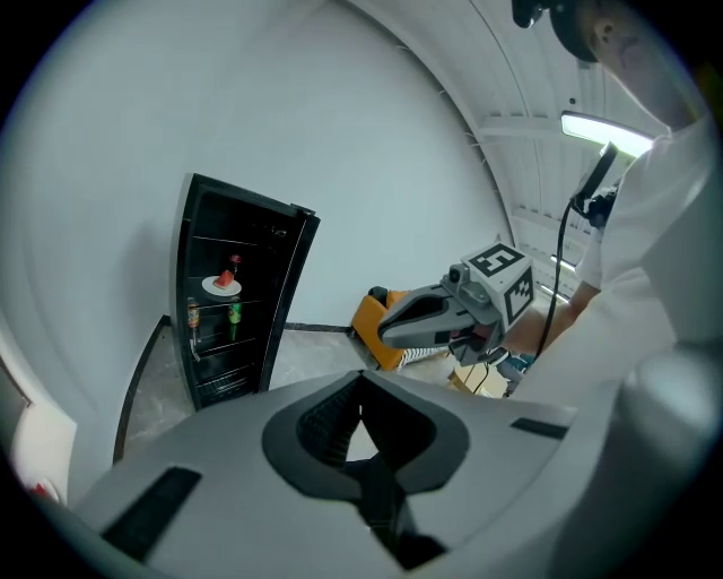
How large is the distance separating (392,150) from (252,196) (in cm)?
122.5

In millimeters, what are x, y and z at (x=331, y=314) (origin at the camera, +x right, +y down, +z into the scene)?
(-309, 258, 1703)

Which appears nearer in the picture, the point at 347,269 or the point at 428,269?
the point at 347,269

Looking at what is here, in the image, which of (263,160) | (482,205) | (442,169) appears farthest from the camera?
(482,205)

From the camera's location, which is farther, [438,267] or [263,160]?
[438,267]

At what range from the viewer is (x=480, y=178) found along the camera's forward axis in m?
1.679

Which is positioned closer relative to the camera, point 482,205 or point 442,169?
point 442,169

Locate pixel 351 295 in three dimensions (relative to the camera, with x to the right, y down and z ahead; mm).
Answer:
(-101, 61, 1693)

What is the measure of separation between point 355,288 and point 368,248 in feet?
1.385

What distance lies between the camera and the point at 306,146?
0.862m

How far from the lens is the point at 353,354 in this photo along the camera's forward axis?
5.597 feet

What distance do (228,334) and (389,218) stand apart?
4.735 feet

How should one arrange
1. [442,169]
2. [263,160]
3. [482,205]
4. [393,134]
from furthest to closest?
[482,205]
[442,169]
[393,134]
[263,160]

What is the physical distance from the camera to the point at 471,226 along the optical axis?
6.633 feet

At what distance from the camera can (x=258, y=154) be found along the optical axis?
2.504 feet

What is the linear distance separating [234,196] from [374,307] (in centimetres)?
148.9

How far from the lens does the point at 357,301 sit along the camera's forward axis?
176.5 centimetres

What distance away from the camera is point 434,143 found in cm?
120.4

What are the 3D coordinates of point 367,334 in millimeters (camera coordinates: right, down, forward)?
(60, 464, 1736)

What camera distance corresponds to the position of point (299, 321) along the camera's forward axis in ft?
5.129

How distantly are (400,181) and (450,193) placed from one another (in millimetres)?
717

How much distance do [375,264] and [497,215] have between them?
2337 millimetres

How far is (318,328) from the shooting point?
67.56 inches
